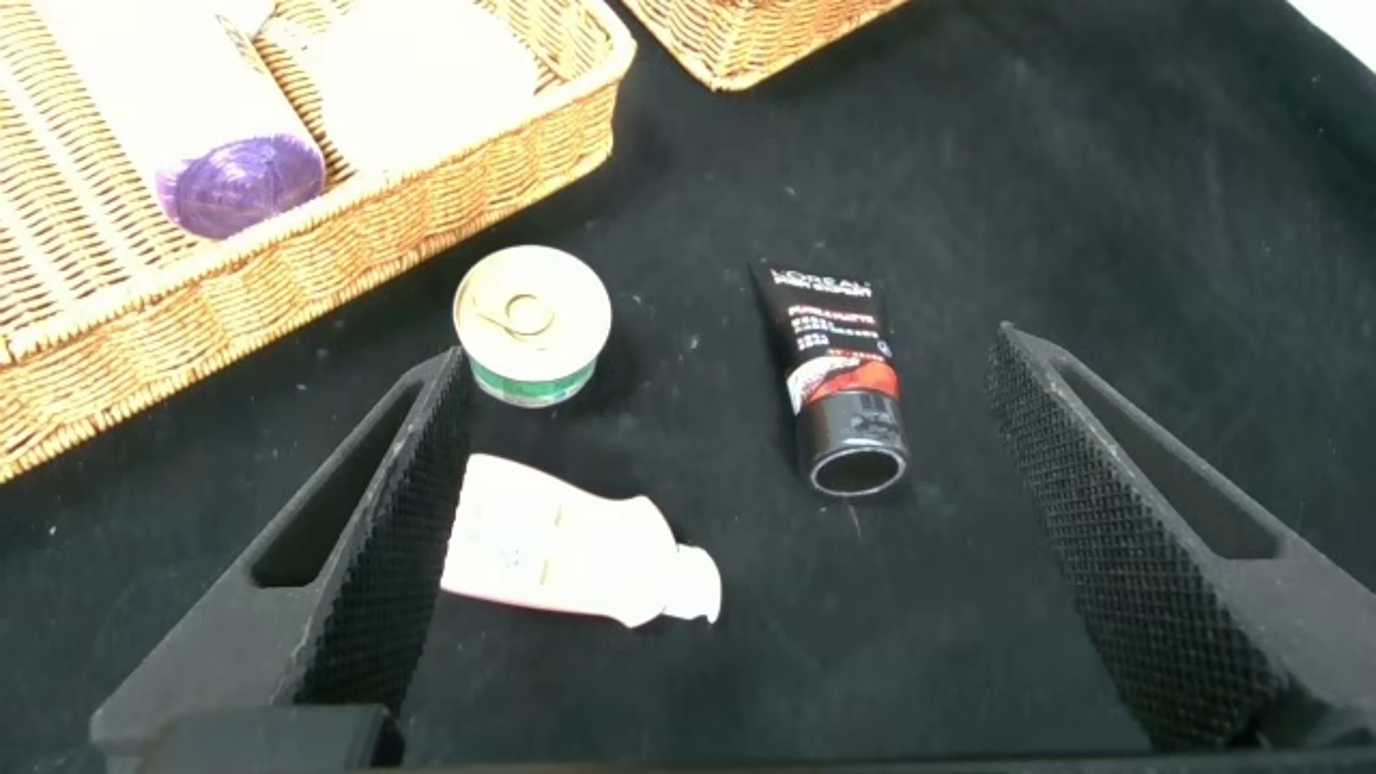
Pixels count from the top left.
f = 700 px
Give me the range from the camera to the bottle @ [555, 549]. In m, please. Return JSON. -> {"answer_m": 0.262}
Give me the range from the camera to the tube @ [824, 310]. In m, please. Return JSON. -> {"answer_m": 0.341}
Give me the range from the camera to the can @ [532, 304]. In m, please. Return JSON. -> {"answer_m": 0.296}
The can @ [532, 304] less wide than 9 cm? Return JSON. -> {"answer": true}
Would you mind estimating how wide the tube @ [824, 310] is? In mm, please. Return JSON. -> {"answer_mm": 49}
